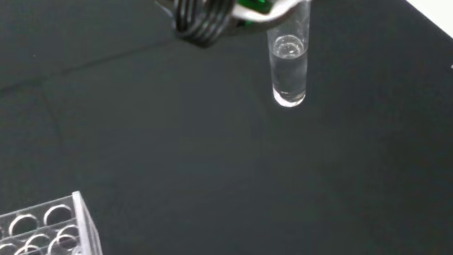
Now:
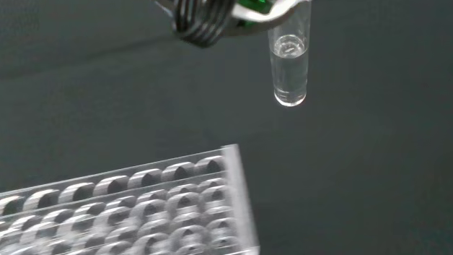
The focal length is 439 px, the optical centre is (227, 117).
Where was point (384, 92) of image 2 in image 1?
[256, 120]
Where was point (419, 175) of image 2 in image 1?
[285, 197]
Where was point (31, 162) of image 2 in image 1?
out of view
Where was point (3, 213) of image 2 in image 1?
out of view
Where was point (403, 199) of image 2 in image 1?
[269, 222]
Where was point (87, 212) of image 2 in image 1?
out of view
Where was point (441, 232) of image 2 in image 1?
[303, 251]
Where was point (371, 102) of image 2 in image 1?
[244, 131]
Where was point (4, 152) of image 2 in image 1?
out of view
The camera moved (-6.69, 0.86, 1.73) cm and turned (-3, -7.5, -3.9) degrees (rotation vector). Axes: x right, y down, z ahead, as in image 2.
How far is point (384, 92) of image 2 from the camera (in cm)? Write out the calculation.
In image 1: (256, 120)
Lens distortion: small
Corrected for the turn = (256, 120) rotated by (3, 7.5, 3.9) degrees = (315, 101)
Parallax in x = 315 − 384 = -69 px
Pixels from centre = 315 − 227 = 88 px
Depth = (focal length × move right − pixels from centre × move ahead) / parallax = (439 × (-6.69) − 88 × 1.73) / (-69) = (-2936.91 − 152.24) / (-69) = -3089.15 / (-69) = 44.8 cm
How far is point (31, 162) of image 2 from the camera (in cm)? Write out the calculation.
In image 1: out of view, so can't triangulate
Depth ≈ 40.9 cm
